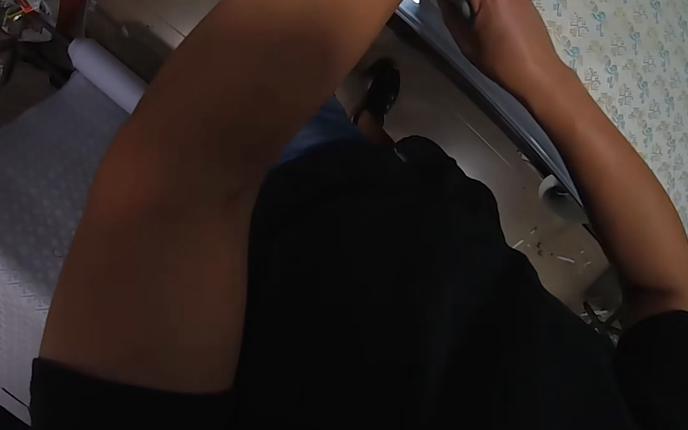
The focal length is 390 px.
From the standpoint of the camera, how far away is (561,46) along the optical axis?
367 millimetres

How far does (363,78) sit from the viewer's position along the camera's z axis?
1222 mm

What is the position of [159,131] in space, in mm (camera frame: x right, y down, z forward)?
(-72, -30, 136)

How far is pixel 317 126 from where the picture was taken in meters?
0.608

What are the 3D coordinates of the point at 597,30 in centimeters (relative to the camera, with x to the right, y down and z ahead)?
(31.1, -20.8, 35.4)

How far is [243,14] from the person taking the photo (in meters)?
0.150

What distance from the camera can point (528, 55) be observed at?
0.862ft

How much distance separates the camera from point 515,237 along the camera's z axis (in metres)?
1.549

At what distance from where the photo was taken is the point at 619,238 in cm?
27.8

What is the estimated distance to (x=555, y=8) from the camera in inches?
13.58

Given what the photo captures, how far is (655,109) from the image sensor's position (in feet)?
1.312
